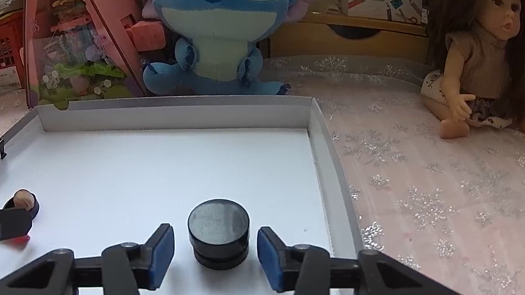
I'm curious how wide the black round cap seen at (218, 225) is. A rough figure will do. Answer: 3 cm
